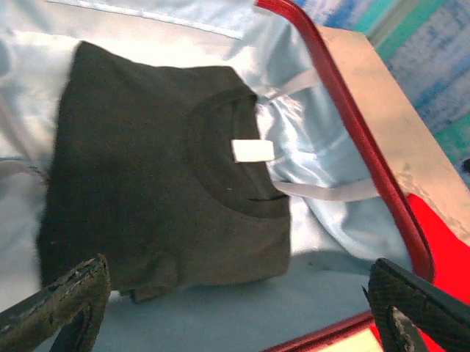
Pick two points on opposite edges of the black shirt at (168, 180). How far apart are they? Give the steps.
Physical size ~ 24.0 cm
Edges: (51, 162), (288, 200)
Size in pixels = sqrt((288 - 51)**2 + (200 - 162)**2) = 240 px
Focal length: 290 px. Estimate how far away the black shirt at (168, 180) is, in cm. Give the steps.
Depth = focal length * physical size / size in pixels = 290 * 24.0 / 240 = 29.0 cm
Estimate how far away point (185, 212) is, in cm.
27.6
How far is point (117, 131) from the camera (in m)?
0.289
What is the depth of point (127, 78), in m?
0.331
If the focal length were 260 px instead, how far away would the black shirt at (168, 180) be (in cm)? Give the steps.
Depth = focal length * physical size / size in pixels = 260 * 24.0 / 240 = 26.0 cm
